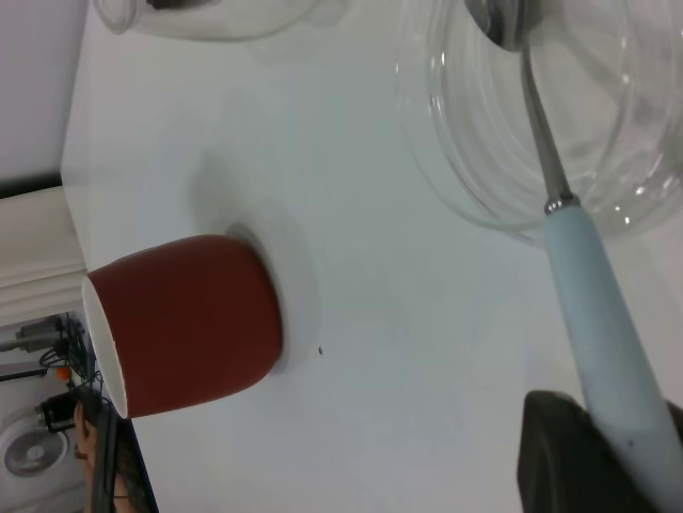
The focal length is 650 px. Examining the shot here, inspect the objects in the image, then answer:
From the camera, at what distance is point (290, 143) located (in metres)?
0.300

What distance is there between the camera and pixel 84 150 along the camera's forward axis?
2.376 ft

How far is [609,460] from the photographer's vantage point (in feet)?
0.318

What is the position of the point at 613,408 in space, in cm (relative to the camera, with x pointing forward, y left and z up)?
(10.6, -4.5, -2.3)

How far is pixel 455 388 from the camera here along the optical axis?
0.238 metres

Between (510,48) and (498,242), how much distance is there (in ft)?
0.187

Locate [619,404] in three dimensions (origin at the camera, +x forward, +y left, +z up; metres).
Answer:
(0.106, -0.046, -0.023)

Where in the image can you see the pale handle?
[592, 278]

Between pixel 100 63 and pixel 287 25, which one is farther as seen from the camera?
pixel 100 63

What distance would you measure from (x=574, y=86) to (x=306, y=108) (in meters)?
0.139

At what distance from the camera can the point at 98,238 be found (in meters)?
0.787

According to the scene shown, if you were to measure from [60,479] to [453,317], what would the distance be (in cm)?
330.7

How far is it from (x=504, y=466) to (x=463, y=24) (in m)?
0.145

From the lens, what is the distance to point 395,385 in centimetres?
27.3

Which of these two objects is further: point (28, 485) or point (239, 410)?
point (28, 485)

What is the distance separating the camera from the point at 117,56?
515 mm

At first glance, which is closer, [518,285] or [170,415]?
[518,285]

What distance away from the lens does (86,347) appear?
1844 millimetres
